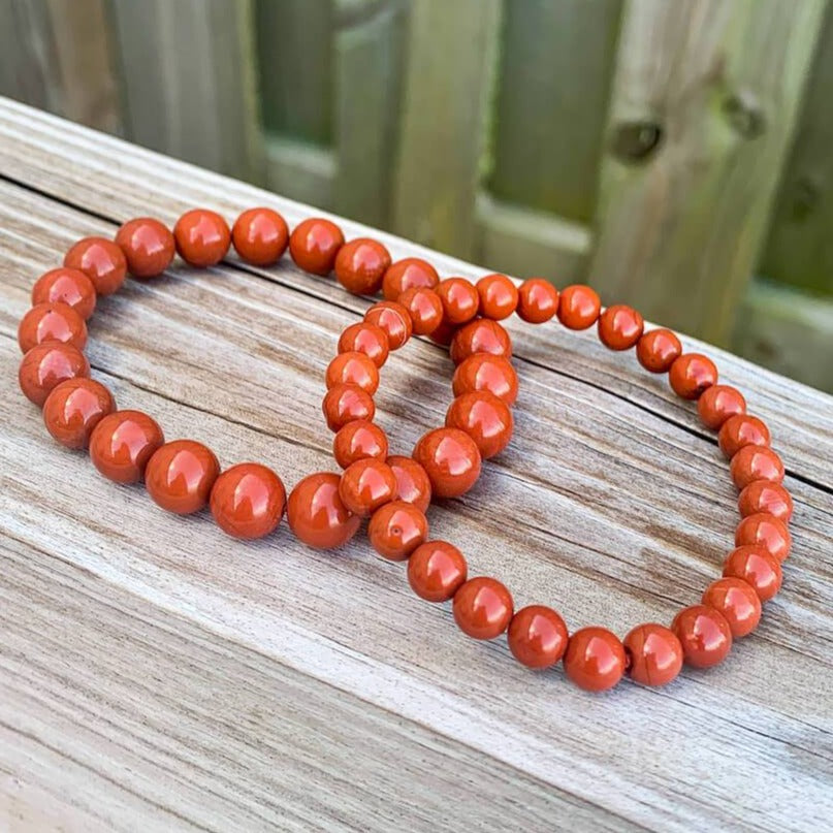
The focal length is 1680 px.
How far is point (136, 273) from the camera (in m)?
0.26
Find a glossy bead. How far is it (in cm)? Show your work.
Location: (248, 501)
Opposite edges: (232, 537), (263, 466)
Span in pixels = sqrt((263 - 232)^2 + (537 - 466)^2) = 77 px
Real span: about 1.0 cm
Distance = focal length * real span / span in pixels = 1680 * 1.0 / 77 = 21.8 cm
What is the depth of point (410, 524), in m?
0.21
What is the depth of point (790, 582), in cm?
22.4
